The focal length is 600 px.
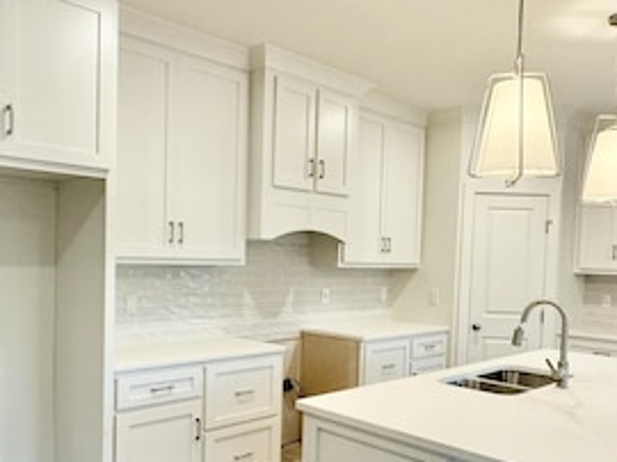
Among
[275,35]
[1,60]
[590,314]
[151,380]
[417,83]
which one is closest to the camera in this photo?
[1,60]

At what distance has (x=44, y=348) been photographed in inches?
119

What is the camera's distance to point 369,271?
4.92 m

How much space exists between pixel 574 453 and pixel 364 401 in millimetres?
765

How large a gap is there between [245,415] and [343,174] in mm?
1745

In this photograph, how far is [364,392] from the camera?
7.50 feet

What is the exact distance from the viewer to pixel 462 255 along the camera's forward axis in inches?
185

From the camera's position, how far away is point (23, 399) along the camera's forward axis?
2.96 m

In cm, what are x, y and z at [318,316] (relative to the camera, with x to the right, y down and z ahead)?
(7, 67, 448)

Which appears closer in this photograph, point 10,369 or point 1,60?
point 1,60

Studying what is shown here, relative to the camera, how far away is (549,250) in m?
4.72

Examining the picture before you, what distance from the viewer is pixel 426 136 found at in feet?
16.4

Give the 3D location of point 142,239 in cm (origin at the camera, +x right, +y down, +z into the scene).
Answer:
(-88, 6, 316)

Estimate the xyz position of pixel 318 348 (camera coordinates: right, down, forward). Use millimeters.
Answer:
(70, 853, 4175)

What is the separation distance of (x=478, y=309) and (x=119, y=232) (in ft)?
9.46

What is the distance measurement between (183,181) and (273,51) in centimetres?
94

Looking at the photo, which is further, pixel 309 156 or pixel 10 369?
pixel 309 156

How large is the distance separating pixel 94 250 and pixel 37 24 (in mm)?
962

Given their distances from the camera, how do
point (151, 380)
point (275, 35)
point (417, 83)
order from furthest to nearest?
1. point (417, 83)
2. point (275, 35)
3. point (151, 380)

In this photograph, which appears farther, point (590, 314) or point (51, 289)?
point (590, 314)

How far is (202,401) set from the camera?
307 centimetres

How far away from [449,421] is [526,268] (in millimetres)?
3120

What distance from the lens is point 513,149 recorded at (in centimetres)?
225
